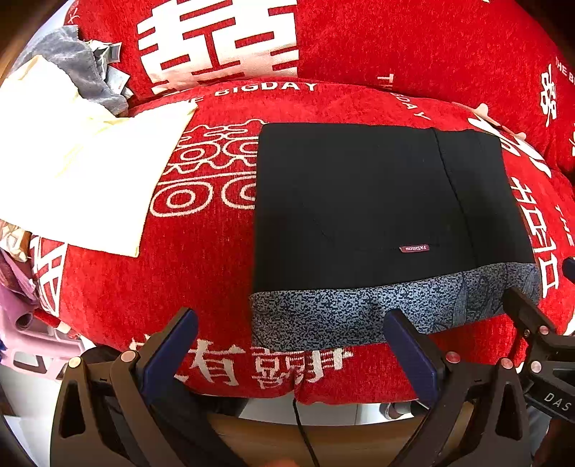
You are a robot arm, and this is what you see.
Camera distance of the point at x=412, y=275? Approximately 127 millimetres
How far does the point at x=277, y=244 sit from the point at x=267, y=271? Approximately 19 millimetres
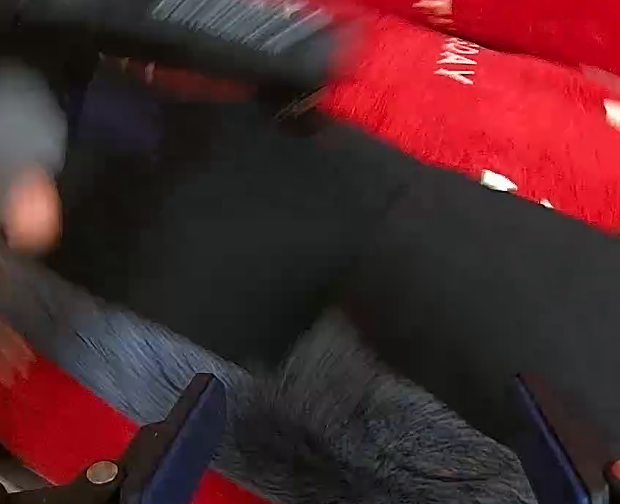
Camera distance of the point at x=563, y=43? Approximately 367 millimetres
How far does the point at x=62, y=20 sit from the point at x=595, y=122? Approximately 445 millimetres
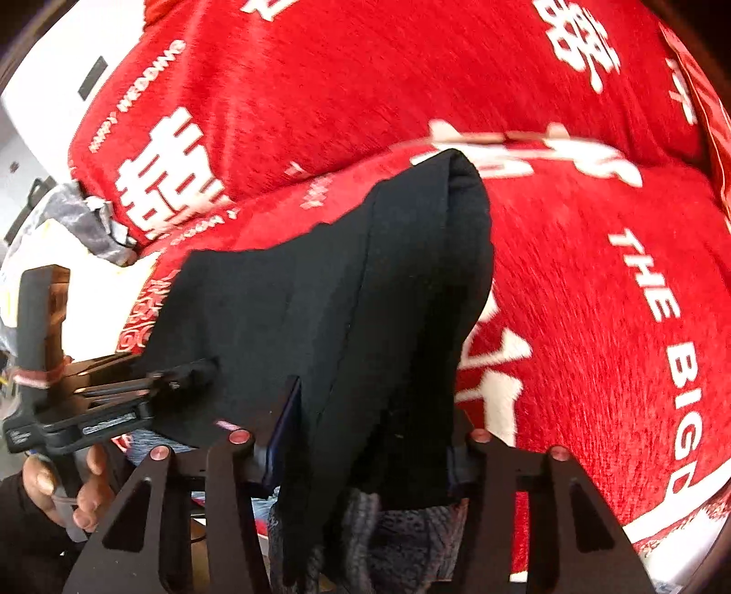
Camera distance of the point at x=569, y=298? Approximately 173 millimetres
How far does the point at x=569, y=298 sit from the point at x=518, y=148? Approximately 303 millimetres
